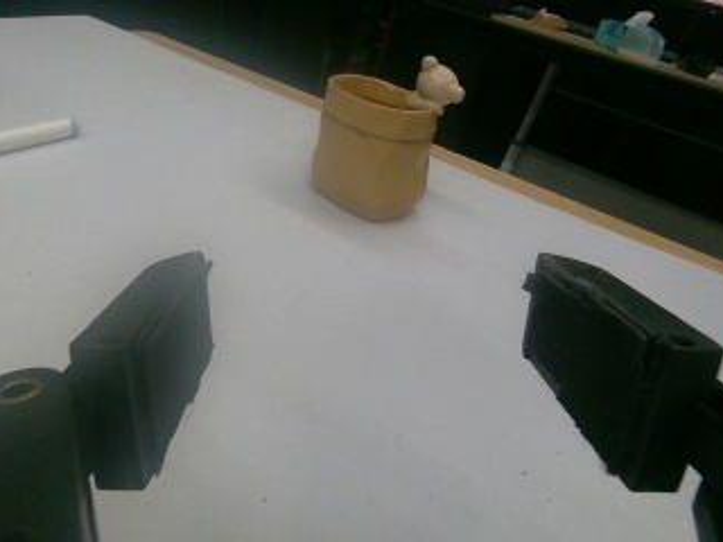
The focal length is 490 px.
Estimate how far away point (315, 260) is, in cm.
28.6
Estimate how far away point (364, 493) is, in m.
0.17
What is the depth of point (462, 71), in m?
1.59
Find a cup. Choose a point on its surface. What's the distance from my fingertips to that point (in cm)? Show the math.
Where the fingertips would meet: at (367, 308), depth: about 11.2 cm
Cup: at (371, 145), depth: about 31.3 cm
Ahead = object depth - fingertip depth = 31.3 - 11.2 = 20.1 cm
Right of the fingertips: about 1.9 cm
Down from the fingertips: about -8.9 cm
Total distance = sqrt(ahead^2 + right^2 + down^2) = sqrt(20.1^2 + 1.9^2 + (-8.9)^2) = 22.1 cm
